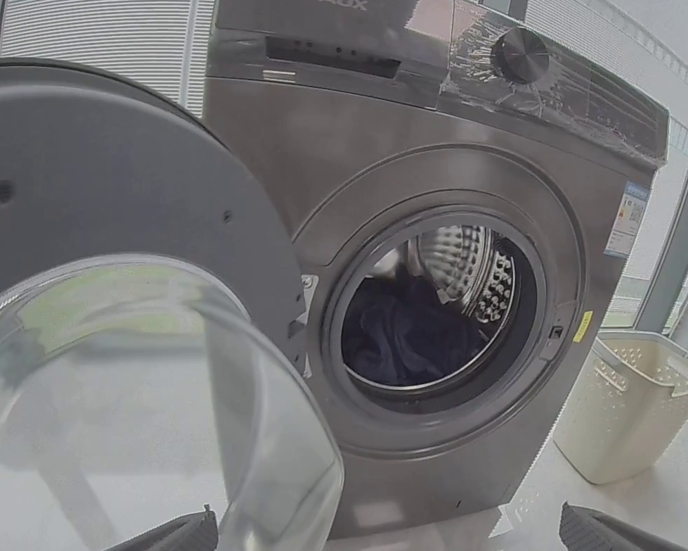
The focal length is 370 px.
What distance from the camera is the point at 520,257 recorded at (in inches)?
18.21

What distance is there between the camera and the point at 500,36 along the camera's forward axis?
318 millimetres

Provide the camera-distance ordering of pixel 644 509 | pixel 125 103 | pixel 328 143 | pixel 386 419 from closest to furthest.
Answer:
pixel 125 103 < pixel 328 143 < pixel 386 419 < pixel 644 509

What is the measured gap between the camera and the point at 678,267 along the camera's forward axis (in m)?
1.526

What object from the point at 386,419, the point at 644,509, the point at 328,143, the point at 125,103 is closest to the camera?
the point at 125,103

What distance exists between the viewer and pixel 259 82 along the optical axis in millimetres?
305

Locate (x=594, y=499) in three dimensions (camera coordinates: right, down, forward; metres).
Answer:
(0.626, 0.550, 0.675)

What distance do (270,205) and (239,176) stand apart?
41 millimetres

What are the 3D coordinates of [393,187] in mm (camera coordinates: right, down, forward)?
(49, -90, 369)

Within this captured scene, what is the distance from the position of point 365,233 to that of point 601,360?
0.736 metres

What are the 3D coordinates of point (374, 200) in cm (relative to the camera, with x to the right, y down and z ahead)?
(3.0, -7.7, 37.0)

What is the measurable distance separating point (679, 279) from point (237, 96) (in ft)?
7.483

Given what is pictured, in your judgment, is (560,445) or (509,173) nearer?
(509,173)

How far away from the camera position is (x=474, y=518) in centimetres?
64.0

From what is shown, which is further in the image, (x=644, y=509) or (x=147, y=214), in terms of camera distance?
(x=644, y=509)

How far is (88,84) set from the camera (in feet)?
0.426

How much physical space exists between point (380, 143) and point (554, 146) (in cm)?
20.7

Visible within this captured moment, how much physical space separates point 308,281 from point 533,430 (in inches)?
19.46

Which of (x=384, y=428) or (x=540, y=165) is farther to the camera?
(x=384, y=428)

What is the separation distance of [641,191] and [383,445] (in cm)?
53.8

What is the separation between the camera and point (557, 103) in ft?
1.144

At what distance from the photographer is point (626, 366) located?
664mm

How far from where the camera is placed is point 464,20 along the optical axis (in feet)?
1.016
